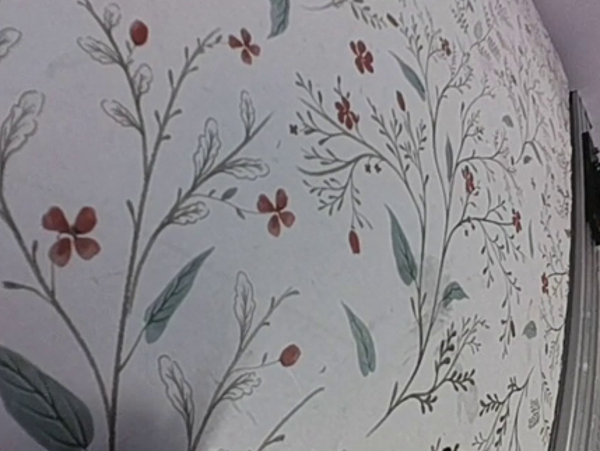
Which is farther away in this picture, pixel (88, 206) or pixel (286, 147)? It's pixel (286, 147).
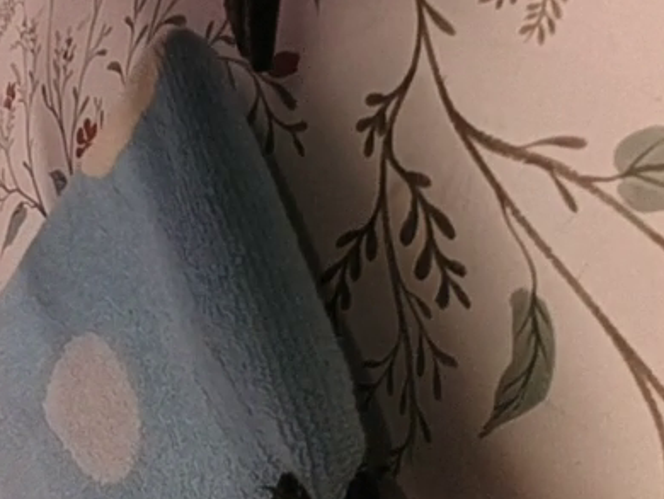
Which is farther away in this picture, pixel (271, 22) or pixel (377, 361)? It's pixel (377, 361).
